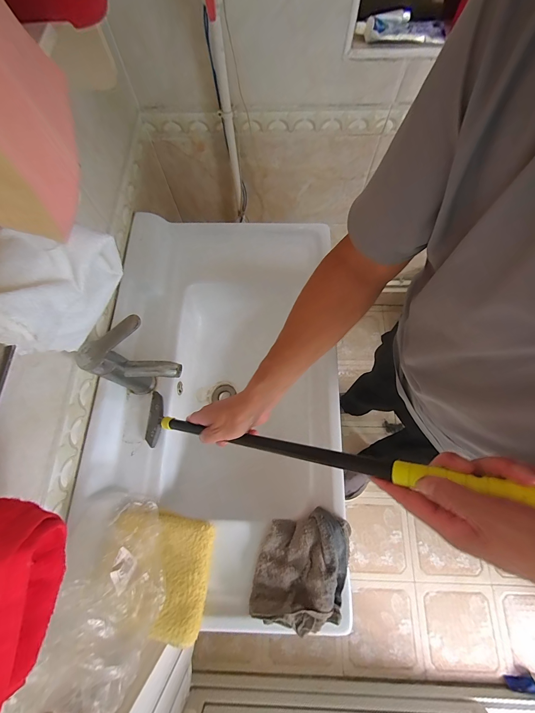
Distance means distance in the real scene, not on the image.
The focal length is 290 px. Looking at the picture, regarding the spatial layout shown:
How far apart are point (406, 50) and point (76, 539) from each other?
1071 mm

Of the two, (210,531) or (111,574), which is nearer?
(111,574)

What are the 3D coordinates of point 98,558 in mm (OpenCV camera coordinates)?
(-238, 285, 409)

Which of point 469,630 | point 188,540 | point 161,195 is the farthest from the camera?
point 469,630

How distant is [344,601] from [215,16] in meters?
0.99

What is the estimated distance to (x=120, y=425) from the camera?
0.57 metres

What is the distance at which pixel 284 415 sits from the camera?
581 millimetres

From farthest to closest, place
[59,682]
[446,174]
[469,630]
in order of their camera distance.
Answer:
1. [469,630]
2. [59,682]
3. [446,174]

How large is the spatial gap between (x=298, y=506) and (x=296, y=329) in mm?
340

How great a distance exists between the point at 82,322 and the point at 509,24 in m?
0.41

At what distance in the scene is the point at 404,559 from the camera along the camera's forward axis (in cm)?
119.6

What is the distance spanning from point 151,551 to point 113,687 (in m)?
0.14

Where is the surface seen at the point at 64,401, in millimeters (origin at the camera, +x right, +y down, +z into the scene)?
(-326, 72, 468)

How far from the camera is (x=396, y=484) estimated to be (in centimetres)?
29.2

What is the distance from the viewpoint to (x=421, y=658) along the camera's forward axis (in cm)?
107.8

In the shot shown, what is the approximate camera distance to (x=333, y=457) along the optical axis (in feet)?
1.11

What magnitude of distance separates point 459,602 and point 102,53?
1807 millimetres

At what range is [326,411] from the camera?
571mm

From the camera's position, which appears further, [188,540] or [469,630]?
[469,630]

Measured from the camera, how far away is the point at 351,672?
1076mm

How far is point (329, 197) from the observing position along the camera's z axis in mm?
918

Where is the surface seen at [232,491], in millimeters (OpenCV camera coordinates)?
(-69, 265, 573)

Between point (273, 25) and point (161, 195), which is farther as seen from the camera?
point (161, 195)
